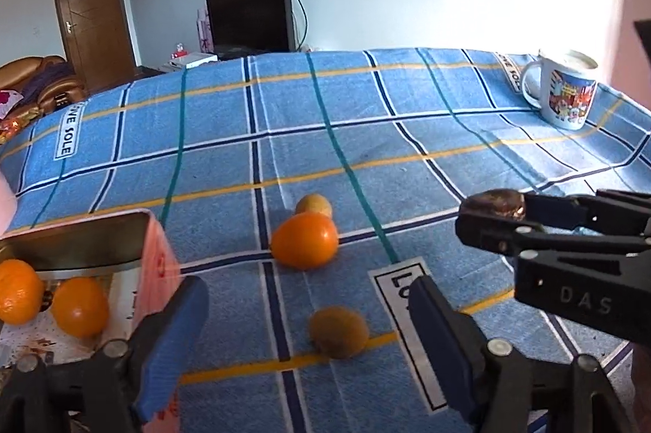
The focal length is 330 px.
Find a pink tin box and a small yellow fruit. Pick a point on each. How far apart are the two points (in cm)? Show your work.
Pink tin box: at (162, 257), depth: about 17.3 cm
Small yellow fruit: at (314, 205), depth: about 21.8 cm
Difference across the image: about 9.1 cm
Depth difference = 21.8 - 17.3 = 4.5 cm
Total distance = sqrt(difference across the image^2 + depth difference^2) = sqrt(9.1^2 + 4.5^2) = 10.2 cm
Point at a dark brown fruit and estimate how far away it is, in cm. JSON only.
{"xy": [493, 204], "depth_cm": 16.5}
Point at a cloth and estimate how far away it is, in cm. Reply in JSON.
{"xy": [371, 126], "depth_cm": 34.7}
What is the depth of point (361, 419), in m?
0.123
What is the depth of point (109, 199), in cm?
27.1
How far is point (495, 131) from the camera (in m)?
0.329
